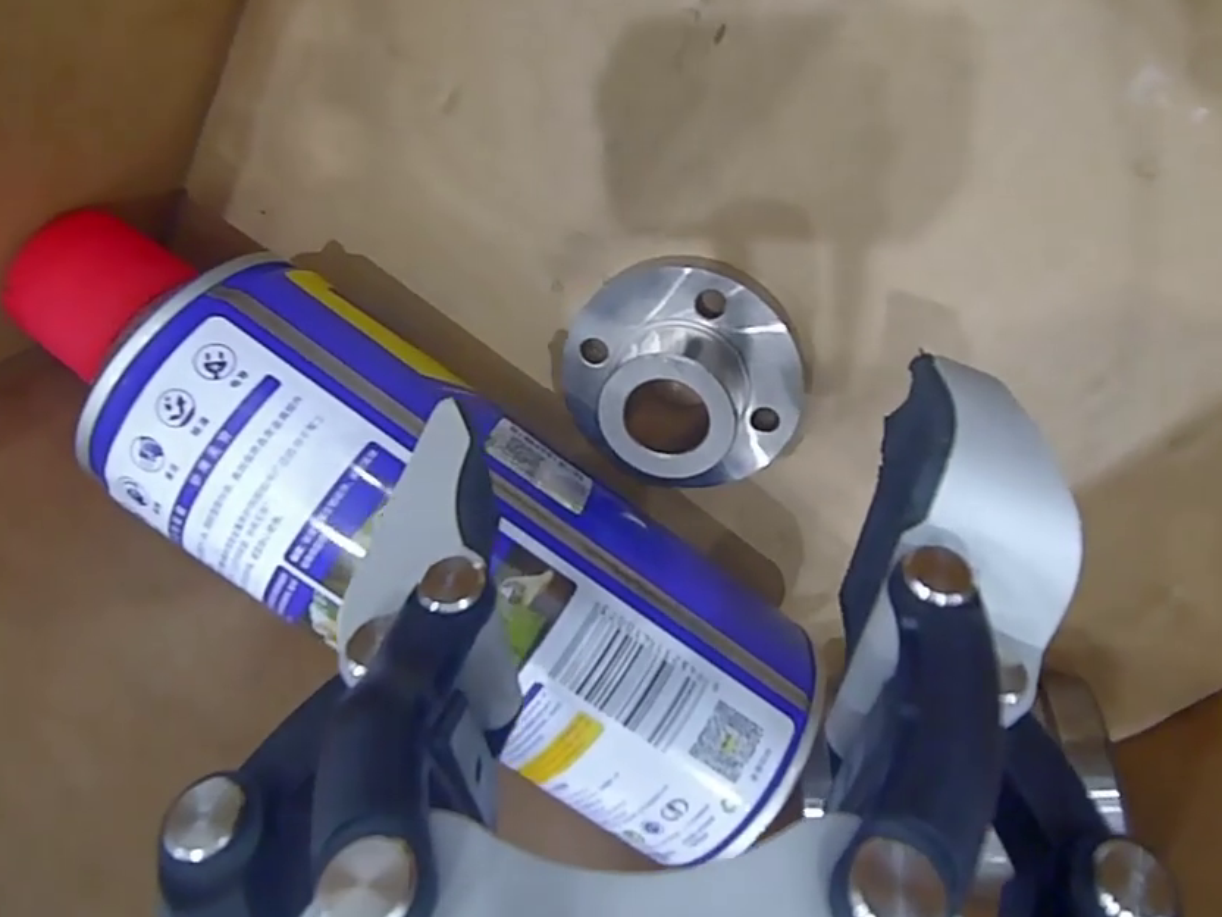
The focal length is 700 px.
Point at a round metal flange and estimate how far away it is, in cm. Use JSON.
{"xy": [679, 372], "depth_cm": 14.6}
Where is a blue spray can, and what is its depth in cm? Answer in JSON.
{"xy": [335, 437], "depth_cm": 13.2}
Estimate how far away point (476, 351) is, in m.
0.18
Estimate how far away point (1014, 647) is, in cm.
8.1
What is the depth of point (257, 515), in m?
0.13
